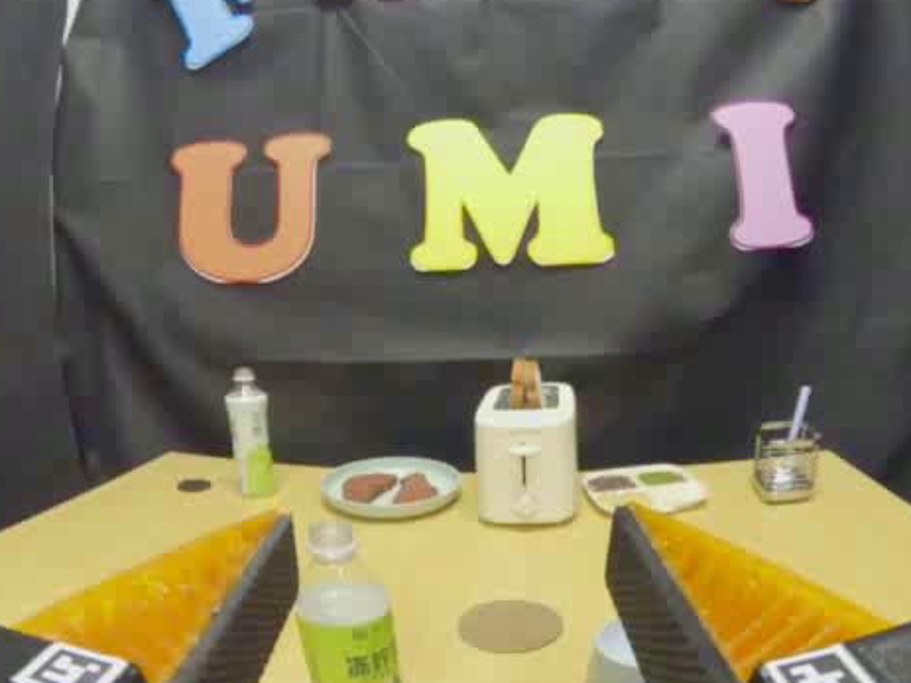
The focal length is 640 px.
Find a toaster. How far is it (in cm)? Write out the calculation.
Location: (524, 455)
Endpoints: (475, 455), (575, 451)
Size in pixels = √((575 - 475)² + (455 - 451)²) = 100 px
Physical size ≈ 11.7 cm
Depth = focal length × physical size / size in pixels = 640 × 11.7 / 100 = 74.9 cm
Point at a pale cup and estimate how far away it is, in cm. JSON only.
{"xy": [618, 682], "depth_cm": 29.5}
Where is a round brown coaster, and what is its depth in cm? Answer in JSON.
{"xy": [508, 622], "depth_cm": 46.6}
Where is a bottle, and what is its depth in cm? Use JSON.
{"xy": [349, 636], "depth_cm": 28.6}
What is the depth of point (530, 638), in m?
0.437
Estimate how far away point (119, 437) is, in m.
1.062
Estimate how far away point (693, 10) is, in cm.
103.6
